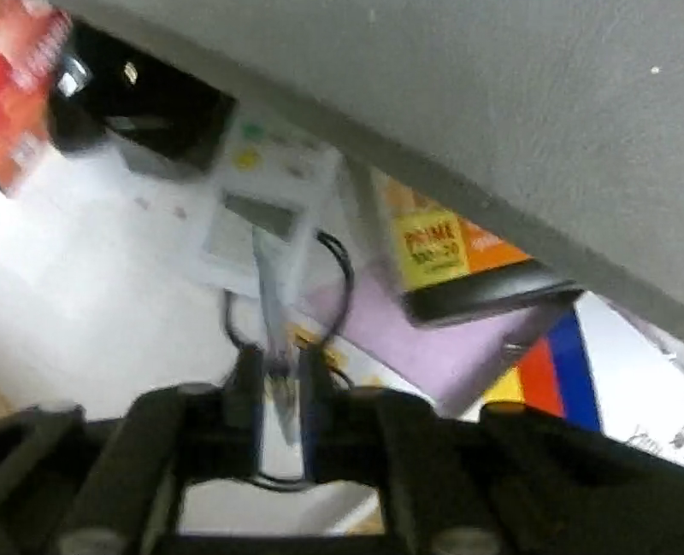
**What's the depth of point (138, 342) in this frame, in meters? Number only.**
0.237

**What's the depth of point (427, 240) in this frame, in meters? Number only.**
0.191

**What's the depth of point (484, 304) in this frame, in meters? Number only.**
0.191

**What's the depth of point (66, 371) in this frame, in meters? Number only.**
0.234

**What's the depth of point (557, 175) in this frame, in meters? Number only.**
0.109

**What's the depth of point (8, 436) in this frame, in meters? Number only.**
0.078

